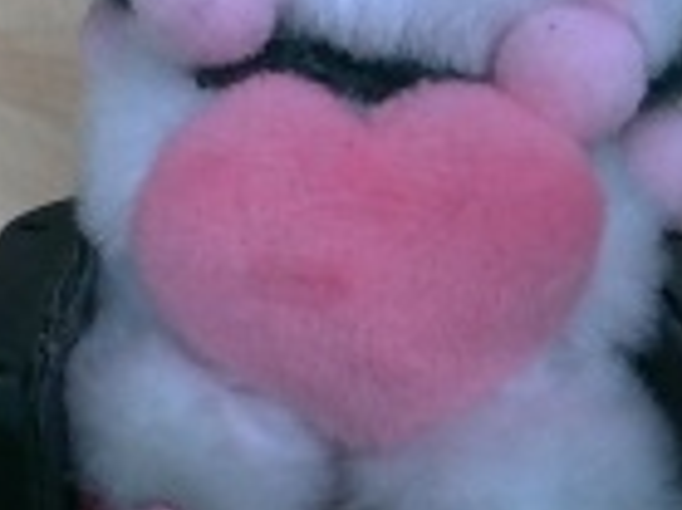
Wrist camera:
How far is the point at (252, 203) from me, looking through this camera in centimetres? -> About 7.2 cm.
Depth to the point at (537, 301), please. [centimetres] -> About 7.5 cm.
Find the distance between the point at (272, 193) and the camera. [centimetres] -> About 7.2 cm.
Say how far the point at (120, 438) is from the point at (193, 483). [centimetres] -> About 0.7 cm.
is the point at (218, 443) further away than 10 cm from cam
Answer yes or no. -> No.
what depth is the point at (193, 483) at
[centimetres] -> About 7.7 cm.
What distance separates the point at (61, 448) from the camera in centimetres? -> About 7.9 cm.
What's the distance between the point at (537, 301) and the point at (218, 443) in centimetres? -> About 2.5 cm.
